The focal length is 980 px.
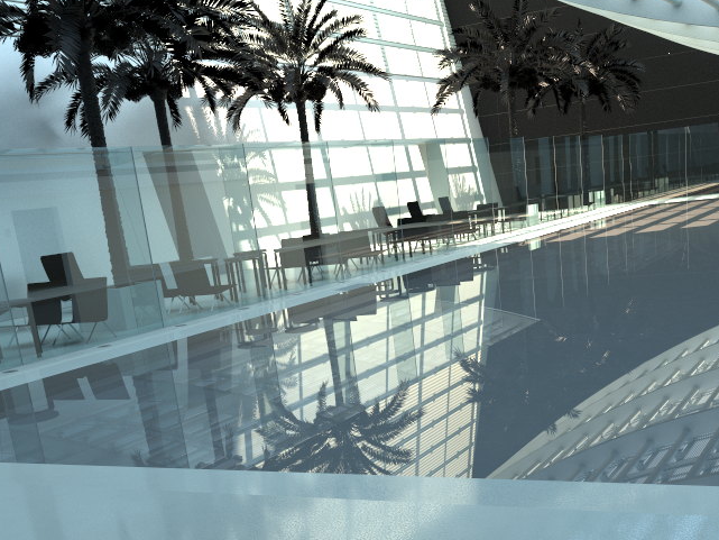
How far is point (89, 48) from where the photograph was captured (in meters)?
16.0

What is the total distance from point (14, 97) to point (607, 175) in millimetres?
22695

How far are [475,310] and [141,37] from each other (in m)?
12.3

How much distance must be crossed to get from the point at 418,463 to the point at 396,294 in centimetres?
1056

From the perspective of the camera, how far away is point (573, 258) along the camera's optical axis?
19.4 meters

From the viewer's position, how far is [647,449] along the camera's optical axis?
18.9 ft

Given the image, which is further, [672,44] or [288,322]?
[672,44]

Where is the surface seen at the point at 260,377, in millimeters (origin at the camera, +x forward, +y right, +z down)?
(9986, -1005, 1079)

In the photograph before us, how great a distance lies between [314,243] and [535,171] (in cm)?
1323

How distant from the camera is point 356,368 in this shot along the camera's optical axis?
9.84 m

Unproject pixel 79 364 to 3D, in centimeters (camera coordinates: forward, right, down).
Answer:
(1259, -357, 119)

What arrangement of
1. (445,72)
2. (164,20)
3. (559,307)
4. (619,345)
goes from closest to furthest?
(619,345) < (559,307) < (164,20) < (445,72)

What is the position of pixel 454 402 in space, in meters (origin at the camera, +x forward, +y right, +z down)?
(7.73, 0.76, 1.03)

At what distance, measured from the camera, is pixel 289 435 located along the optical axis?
7279 mm

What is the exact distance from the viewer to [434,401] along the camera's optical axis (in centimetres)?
786

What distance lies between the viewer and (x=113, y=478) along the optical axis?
257 inches

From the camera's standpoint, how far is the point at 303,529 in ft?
16.1

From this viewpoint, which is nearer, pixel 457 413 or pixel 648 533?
pixel 648 533

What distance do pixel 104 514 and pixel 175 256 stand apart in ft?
33.9

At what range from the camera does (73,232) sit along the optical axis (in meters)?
13.9

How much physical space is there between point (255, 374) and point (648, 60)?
115 feet

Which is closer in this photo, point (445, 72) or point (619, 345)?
point (619, 345)

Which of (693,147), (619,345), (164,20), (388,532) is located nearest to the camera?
(388,532)
